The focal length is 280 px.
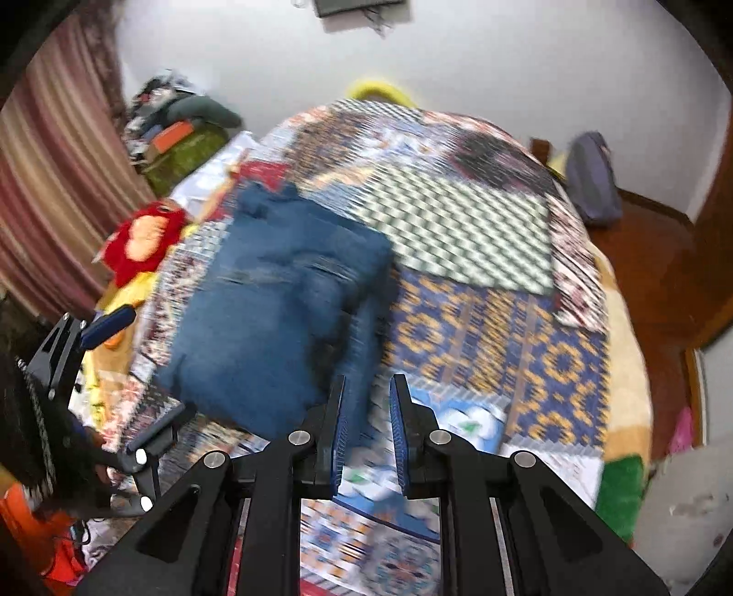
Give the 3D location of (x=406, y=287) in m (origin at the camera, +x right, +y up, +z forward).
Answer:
(0.041, 0.024, 0.325)

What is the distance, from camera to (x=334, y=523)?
17.5 centimetres

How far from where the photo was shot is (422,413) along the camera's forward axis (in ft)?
0.300

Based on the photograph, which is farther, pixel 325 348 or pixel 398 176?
pixel 398 176

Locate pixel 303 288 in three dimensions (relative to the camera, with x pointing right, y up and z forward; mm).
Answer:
(-56, 17, 233)

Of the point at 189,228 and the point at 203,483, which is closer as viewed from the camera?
the point at 203,483

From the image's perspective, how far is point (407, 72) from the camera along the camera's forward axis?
983mm

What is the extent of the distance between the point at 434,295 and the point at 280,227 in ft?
0.610

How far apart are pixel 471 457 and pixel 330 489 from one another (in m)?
0.039

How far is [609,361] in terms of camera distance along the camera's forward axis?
0.208m

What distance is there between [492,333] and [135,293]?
631 millimetres

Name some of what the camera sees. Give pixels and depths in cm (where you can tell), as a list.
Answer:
- striped curtain (55, 174)
- quilt (481, 321): 28.0 cm
- jeans (275, 312): 22.4 cm
- grey backpack (591, 179): 90.6 cm

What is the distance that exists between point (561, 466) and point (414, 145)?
0.608 m

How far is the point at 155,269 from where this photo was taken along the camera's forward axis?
57.0cm

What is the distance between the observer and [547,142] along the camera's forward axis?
0.600 m

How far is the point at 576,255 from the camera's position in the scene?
0.290m

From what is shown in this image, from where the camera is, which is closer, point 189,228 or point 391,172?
point 391,172

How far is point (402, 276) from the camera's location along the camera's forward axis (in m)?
0.332
